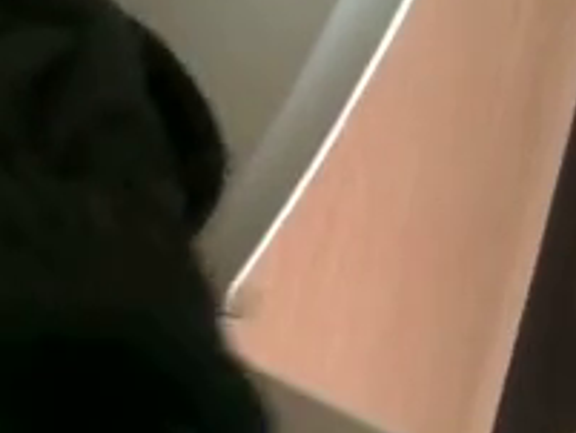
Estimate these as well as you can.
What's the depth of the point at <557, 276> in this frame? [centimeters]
66.8 cm
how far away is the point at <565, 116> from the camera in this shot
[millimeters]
689 mm
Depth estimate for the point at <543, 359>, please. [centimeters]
67.4 cm
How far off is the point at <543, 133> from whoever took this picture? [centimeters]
68.4 cm
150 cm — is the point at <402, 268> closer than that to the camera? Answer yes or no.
Yes
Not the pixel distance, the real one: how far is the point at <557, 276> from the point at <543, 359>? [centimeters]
6.2 cm
